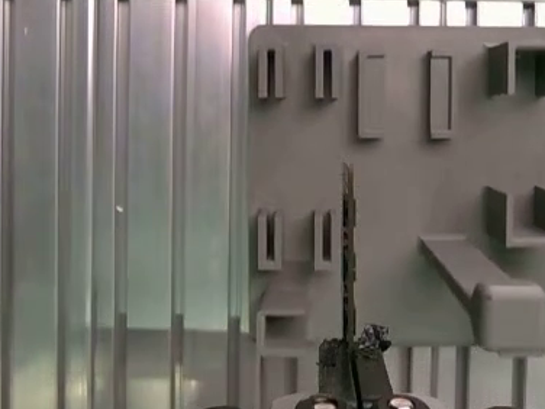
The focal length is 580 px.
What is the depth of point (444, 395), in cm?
39.7
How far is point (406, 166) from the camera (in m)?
0.384
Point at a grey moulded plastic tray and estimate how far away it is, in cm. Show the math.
Position in the image: (438, 115)
Edges: (408, 28), (408, 344)
Apparent size = 344 − 28 = 316 px
True size ≈ 21.4 cm
Distance from the camera = focal length × true size / apparent size = 580 × 21.4 / 316 = 39.3 cm
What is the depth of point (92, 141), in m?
0.391
